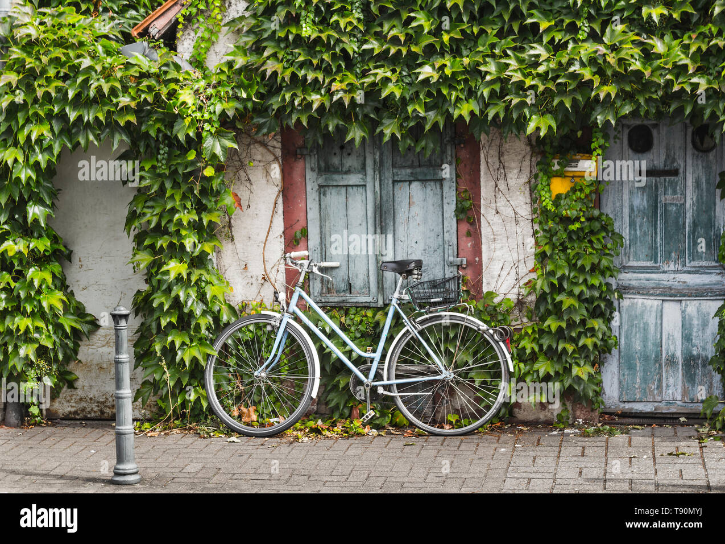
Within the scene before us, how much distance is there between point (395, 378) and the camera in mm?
6770

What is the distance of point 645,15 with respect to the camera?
6105 mm

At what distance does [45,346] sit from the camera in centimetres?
721

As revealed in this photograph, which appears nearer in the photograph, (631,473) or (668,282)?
(631,473)

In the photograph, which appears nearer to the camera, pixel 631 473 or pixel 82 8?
pixel 631 473

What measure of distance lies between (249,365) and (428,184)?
2148 mm

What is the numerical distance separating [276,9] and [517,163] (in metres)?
2.32

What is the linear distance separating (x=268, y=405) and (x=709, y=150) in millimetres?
4148

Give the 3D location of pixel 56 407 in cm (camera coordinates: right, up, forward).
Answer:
(-274, -121, 747)

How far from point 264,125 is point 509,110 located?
199 centimetres

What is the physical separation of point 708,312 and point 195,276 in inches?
165

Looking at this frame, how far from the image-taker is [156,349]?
22.6 feet

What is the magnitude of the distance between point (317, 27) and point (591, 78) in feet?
7.05

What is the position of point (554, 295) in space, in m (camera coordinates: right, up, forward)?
(1.54, -0.18, 6.68)

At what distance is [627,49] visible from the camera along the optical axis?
6140 millimetres

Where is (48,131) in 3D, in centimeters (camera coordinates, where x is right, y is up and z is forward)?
(-256, 115, 679)

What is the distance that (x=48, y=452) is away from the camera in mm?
6492

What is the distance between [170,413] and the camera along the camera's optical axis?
23.2 ft

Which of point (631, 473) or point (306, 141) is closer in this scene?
point (631, 473)

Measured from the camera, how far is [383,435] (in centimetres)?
673

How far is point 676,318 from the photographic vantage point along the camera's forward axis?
6.81 meters
